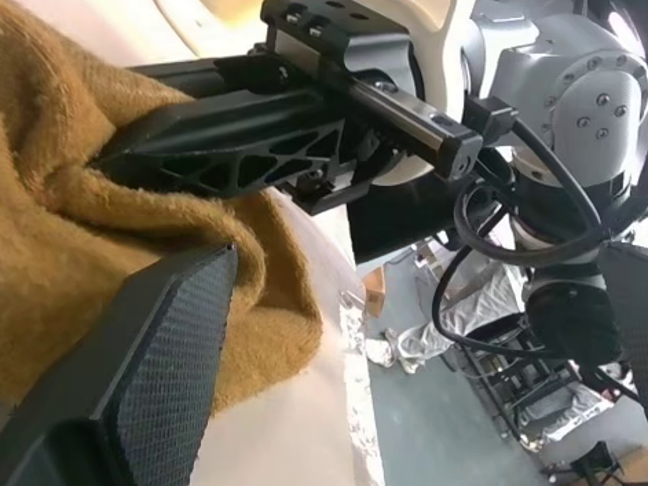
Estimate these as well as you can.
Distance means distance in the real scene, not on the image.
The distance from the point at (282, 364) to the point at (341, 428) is 71 mm.
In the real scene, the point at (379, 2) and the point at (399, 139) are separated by 52 mm, point to point.
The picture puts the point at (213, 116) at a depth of 116 mm.
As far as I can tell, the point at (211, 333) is 90 mm from the camera.
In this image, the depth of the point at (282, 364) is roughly 143 mm.
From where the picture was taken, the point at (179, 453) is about 77 mm away.
